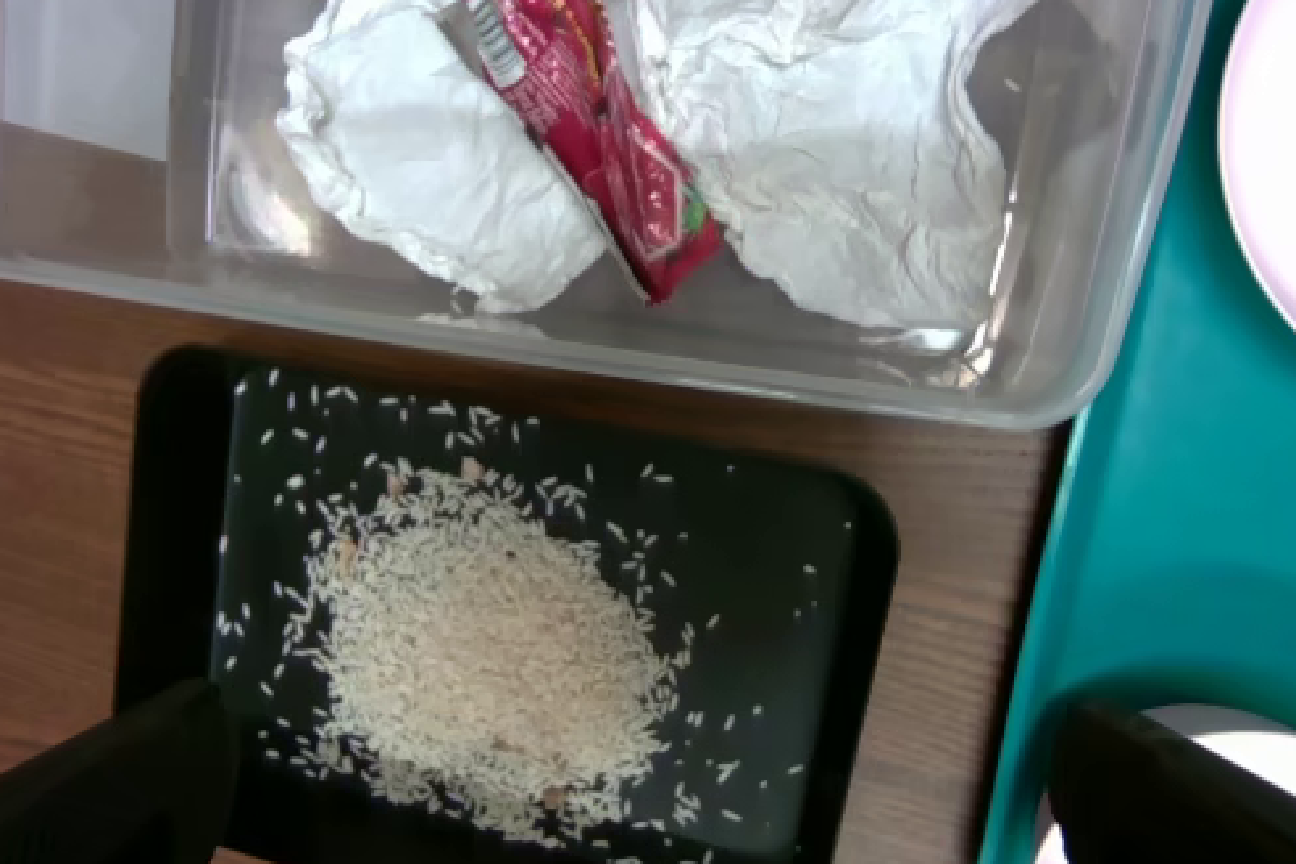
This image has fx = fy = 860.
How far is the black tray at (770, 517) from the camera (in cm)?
31.8
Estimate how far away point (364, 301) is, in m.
0.321
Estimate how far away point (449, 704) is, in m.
0.334
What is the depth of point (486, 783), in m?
0.335
